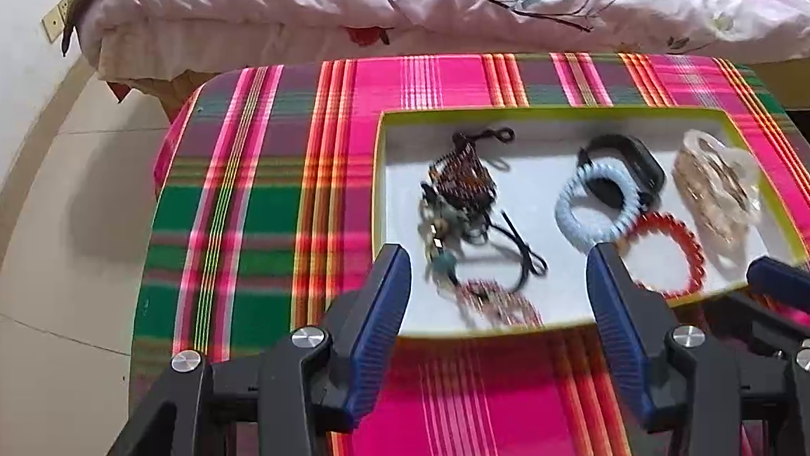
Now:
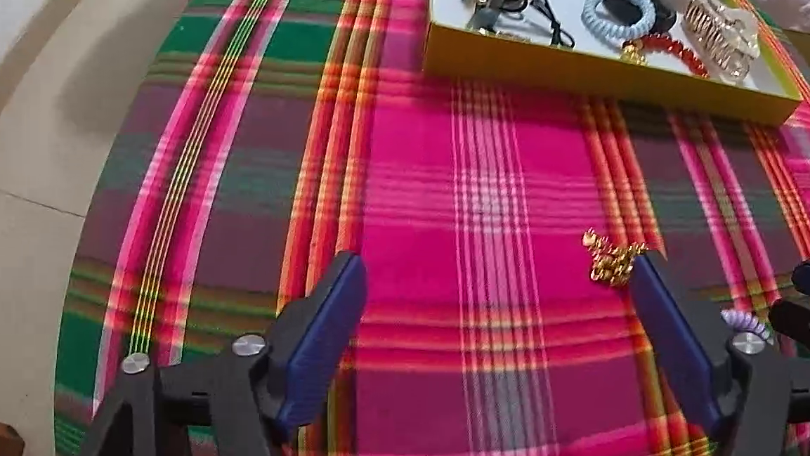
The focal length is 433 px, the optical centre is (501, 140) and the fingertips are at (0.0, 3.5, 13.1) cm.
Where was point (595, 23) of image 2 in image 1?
[571, 226]
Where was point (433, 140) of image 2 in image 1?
[409, 430]
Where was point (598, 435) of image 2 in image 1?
out of view
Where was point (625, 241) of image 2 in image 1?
out of view
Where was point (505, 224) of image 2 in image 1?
out of view
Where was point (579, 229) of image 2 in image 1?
out of view
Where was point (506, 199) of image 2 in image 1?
out of view
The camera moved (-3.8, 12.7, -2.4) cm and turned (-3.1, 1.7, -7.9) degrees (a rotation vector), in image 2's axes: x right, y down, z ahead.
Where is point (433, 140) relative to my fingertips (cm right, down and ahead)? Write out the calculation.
Same point in image 1: (409, 430)
Lens distortion: too large to triangulate
Depth ≈ 20.6 cm
Right of the camera = (x − centre x) × depth ÷ focal length = (433 − 501) × 20.6 ÷ 433 = -3.2 cm
Down from the camera = (y − centre y) × depth ÷ focal length = (140 − 140) × 20.6 ÷ 433 = 0.0 cm
Offset = (right, down, depth) − fingertips = (-3.2, 0.0, 20.6) − (0.0, 3.5, 13.1) = (-3.2, -3.5, 7.5) cm
If I closed now, would that point be between the fingertips? no
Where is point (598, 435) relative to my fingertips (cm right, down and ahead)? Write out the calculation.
Same point in image 1: out of view, so can't triangulate
Depth ≈ 13.5 cm
Right of the camera ≈ 3.7 cm
Down from the camera ≈ 11.4 cm
Offset = (right, down, depth) − fingertips = (3.7, 11.4, 13.5) − (0.0, 3.5, 13.1) = (3.7, 7.9, 0.4) cm
If I closed now, would that point be between the fingertips? no
